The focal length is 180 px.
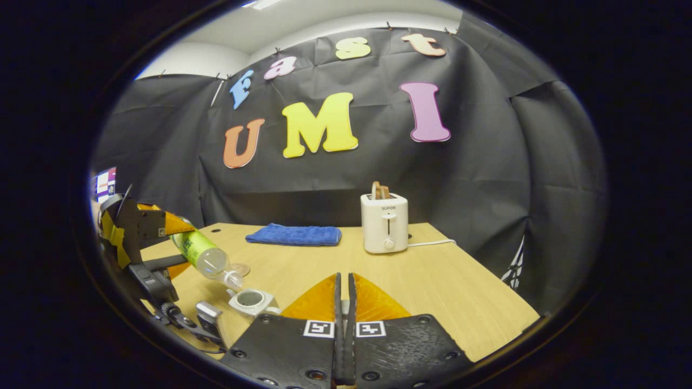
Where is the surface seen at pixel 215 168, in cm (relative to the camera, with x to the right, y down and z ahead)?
(-87.0, -33.1, 94.3)

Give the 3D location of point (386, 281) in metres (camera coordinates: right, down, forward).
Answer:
(0.091, 0.171, 0.344)

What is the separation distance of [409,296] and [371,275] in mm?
117

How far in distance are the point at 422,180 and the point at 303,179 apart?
515mm

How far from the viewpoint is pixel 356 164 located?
697 mm

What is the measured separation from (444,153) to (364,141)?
1.077ft

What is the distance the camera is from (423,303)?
24.9 cm

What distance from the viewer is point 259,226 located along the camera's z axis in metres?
0.872

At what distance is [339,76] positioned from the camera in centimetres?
64.1

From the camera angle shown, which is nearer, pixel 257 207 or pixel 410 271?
pixel 410 271

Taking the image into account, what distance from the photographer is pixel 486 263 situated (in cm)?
59.9

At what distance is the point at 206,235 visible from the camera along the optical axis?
69.6 cm

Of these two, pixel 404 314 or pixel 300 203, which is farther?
pixel 300 203

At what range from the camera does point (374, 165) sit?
26.58 inches

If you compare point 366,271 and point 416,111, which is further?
point 416,111

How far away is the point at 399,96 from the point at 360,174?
43.0cm

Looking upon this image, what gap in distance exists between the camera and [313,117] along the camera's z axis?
0.711 m
